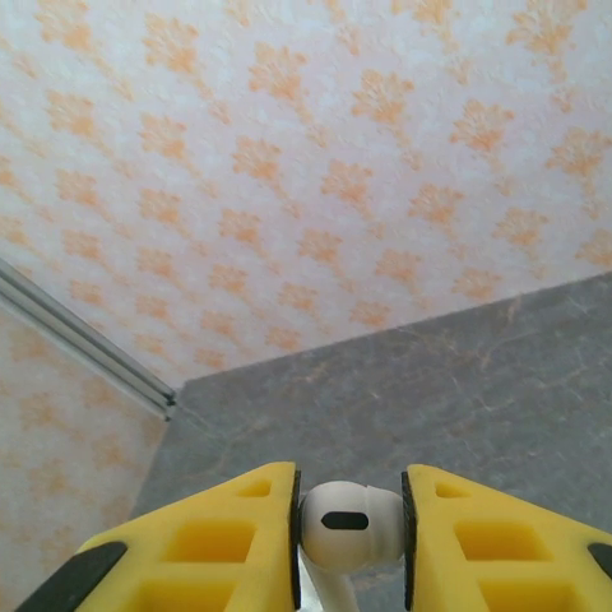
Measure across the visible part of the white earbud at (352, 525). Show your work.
Physical span: about 1.4 cm
Edge pixels: (352, 483), (352, 571)
Span in pixels = 571 - 483 = 88 px
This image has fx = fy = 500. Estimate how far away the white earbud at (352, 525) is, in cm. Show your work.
Distance = focal length * physical span / span in pixels = 500 * 1.4 / 88 = 8.0 cm
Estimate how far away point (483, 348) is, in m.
0.569
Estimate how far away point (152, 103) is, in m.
0.476
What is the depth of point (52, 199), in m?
0.581
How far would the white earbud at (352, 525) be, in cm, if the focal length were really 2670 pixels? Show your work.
Distance = focal length * physical span / span in pixels = 2670 * 1.4 / 88 = 42.5 cm
